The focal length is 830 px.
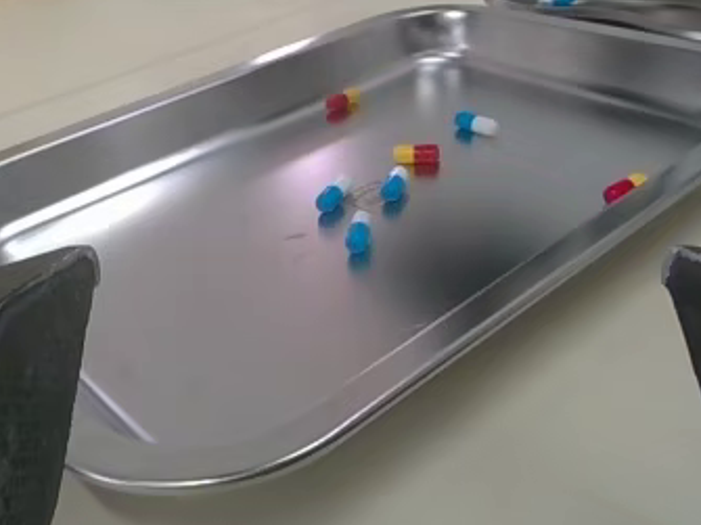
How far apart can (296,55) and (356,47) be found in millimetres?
37

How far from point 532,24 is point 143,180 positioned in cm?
19.6

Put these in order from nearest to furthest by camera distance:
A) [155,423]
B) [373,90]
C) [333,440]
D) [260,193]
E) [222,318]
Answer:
1. [333,440]
2. [155,423]
3. [222,318]
4. [260,193]
5. [373,90]

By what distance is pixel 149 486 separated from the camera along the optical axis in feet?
0.524

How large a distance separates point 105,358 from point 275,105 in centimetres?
17.6

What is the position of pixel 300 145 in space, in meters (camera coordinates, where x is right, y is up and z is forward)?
(-0.022, 0.050, 0.348)

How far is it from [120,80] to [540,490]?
337mm

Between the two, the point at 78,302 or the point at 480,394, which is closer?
the point at 78,302

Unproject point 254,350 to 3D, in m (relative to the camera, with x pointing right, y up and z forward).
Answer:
(-0.027, -0.024, 0.233)

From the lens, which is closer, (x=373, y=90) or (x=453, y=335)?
(x=453, y=335)

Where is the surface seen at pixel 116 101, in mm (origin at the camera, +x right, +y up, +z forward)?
(-121, 83, 415)

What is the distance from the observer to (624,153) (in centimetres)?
31.6

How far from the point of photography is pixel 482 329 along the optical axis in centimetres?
19.7

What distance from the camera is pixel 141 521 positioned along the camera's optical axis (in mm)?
185

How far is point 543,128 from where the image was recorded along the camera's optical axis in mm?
341

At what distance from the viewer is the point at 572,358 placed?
223mm

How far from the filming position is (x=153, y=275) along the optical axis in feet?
0.892

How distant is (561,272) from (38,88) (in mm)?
335

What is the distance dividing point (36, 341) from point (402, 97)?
31.9cm

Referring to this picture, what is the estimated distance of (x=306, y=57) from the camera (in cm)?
38.4

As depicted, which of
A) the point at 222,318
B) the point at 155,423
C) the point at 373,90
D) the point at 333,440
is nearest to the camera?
the point at 333,440

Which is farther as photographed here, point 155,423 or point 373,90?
point 373,90

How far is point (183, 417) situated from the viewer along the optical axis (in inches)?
8.31
